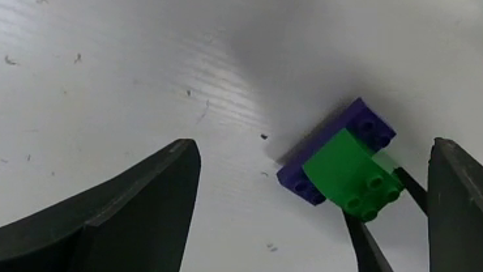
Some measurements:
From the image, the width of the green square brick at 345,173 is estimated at 0.030 meters.
